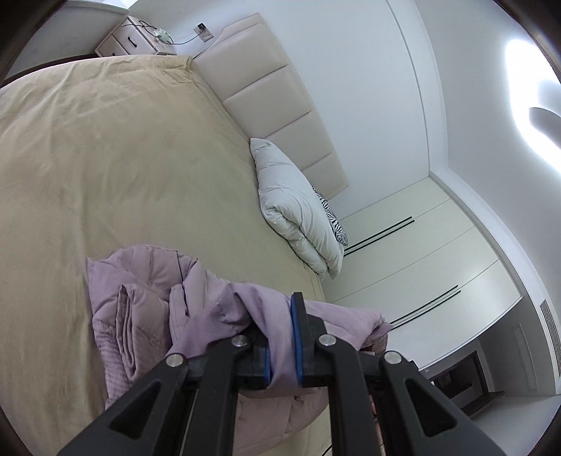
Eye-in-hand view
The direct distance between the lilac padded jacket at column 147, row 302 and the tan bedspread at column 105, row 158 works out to 0.26 m.
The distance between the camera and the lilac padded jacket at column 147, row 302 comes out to 0.19 m.
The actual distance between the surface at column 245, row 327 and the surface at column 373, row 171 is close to 2.27 m.
